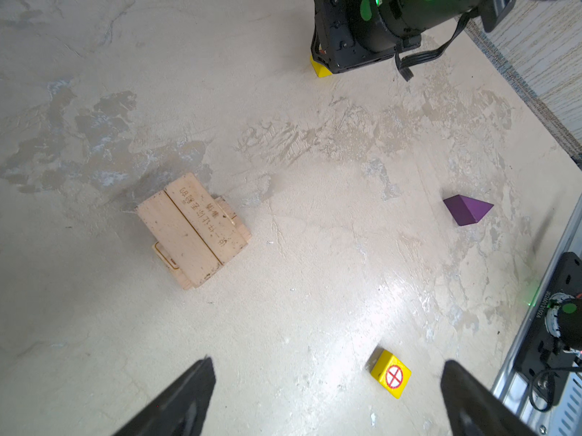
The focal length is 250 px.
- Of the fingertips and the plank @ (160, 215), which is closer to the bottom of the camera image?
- the fingertips
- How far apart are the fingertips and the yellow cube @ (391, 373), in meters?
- 0.205 m
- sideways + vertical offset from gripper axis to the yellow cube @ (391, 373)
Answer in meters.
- 0.068 m right; 0.169 m down
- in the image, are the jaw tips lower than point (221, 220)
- yes
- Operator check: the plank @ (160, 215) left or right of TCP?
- left
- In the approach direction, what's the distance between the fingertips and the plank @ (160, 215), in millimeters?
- 110 mm
